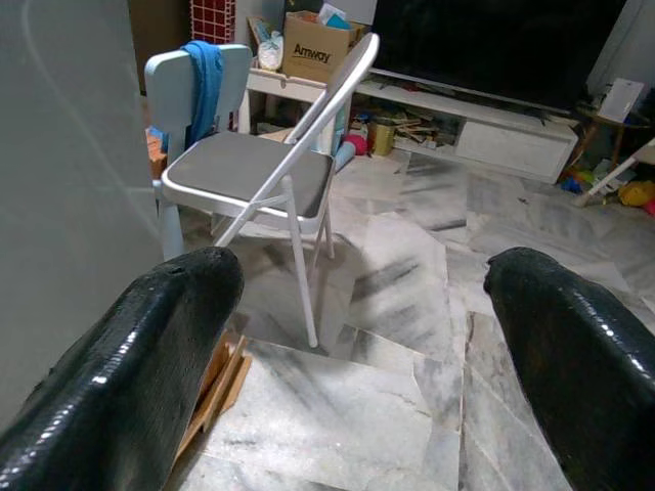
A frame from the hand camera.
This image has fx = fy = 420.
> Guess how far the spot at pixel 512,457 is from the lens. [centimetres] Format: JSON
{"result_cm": 95.2}
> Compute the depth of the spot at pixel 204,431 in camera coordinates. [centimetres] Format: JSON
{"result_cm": 88.3}
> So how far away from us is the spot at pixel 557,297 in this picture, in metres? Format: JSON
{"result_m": 0.075}
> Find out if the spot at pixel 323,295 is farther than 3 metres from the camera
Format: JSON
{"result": false}
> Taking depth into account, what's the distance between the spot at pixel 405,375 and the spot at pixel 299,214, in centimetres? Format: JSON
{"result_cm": 52.3}
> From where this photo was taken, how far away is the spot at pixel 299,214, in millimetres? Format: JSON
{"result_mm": 915}
